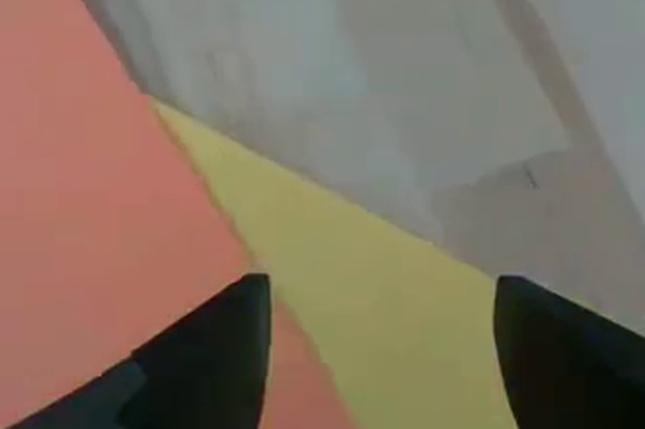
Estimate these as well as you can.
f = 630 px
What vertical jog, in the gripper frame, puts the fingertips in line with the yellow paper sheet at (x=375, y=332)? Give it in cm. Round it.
3 cm down
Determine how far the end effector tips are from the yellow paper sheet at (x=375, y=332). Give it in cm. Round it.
4 cm
